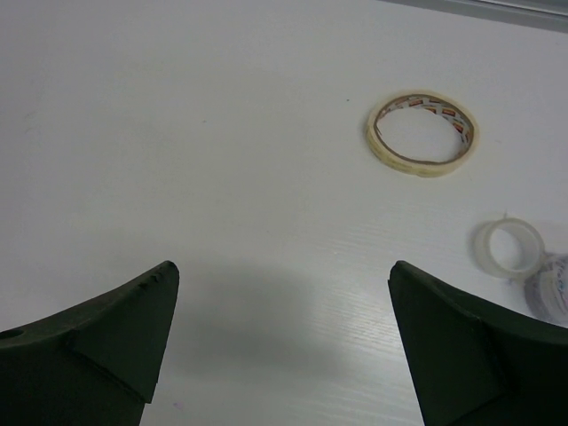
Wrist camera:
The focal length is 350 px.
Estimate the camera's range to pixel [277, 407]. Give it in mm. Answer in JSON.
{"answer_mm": 276}
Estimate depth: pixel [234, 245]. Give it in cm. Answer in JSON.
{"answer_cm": 31.1}
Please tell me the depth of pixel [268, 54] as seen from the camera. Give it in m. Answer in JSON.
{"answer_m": 0.362}
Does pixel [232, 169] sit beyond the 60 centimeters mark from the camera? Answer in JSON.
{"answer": false}
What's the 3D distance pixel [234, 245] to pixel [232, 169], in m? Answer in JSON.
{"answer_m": 0.073}
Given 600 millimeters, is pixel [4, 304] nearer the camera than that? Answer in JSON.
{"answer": true}
